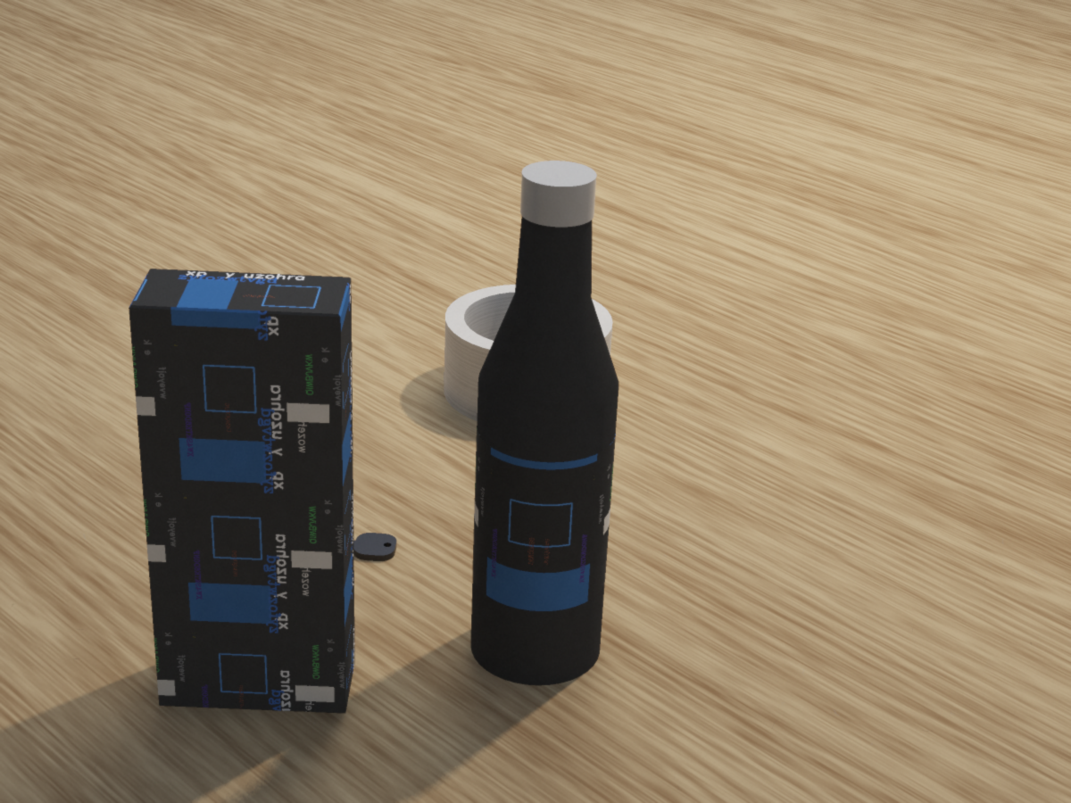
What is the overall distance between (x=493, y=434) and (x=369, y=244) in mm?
519

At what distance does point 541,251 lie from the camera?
2.234 ft

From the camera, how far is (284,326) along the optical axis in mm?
651

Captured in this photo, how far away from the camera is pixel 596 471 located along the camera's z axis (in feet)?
2.36

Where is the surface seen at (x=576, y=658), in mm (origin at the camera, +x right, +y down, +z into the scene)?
(18, 115, 761)

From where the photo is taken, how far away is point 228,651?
722mm

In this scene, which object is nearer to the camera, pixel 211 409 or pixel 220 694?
pixel 211 409

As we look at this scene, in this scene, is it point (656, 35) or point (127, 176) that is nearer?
point (127, 176)

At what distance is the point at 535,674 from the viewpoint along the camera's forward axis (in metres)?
0.76

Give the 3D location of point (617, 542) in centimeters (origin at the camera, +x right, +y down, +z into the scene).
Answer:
(4.2, 7.2, 87.0)

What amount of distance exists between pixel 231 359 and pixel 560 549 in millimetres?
166

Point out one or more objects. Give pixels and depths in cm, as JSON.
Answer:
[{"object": "box", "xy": [247, 486], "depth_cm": 68.4}, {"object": "key", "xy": [375, 546], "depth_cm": 85.0}]

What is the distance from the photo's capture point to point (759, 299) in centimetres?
114.9

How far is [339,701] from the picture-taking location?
0.73 meters

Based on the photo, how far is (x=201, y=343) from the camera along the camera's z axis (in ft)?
2.15

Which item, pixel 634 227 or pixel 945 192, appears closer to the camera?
pixel 634 227

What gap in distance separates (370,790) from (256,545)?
4.34 inches

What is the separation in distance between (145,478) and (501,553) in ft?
0.51
